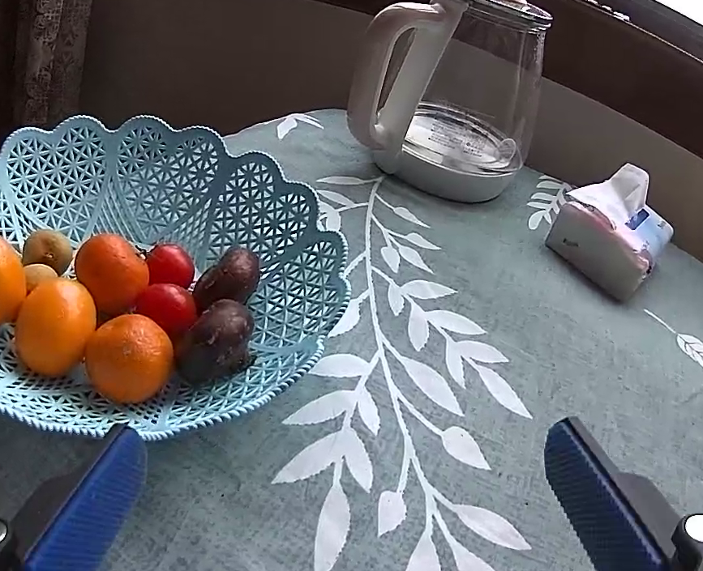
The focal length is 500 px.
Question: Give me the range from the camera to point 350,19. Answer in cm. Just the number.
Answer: 63.0

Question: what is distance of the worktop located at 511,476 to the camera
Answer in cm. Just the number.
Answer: 22.7

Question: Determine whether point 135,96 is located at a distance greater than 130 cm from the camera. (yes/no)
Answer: No

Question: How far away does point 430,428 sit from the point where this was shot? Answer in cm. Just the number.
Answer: 24.1

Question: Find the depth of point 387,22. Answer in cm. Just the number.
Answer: 34.6

